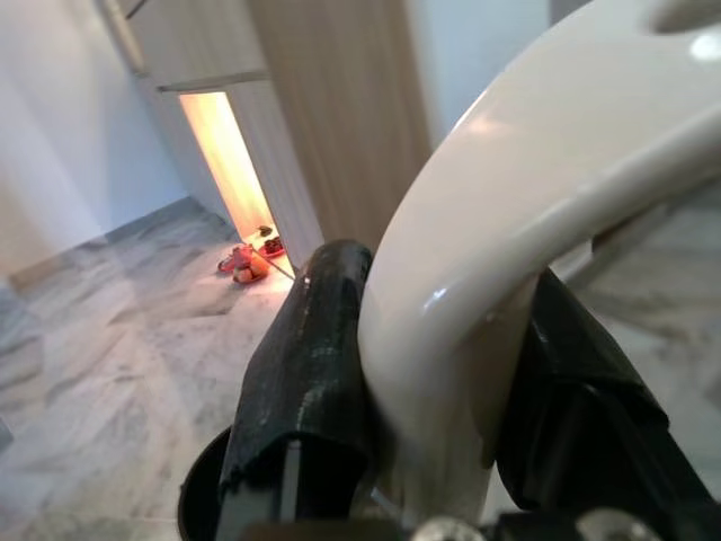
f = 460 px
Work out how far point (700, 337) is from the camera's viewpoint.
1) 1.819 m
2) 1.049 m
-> 2)
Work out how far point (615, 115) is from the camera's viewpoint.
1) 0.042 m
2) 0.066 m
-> 2)
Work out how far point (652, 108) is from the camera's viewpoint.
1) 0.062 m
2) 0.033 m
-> 1)
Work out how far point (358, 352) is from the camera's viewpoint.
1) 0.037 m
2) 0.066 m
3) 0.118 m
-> 2)
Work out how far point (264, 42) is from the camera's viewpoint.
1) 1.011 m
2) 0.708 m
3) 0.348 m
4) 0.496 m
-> 1)
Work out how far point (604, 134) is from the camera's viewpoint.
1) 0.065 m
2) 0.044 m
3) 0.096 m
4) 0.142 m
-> 1)
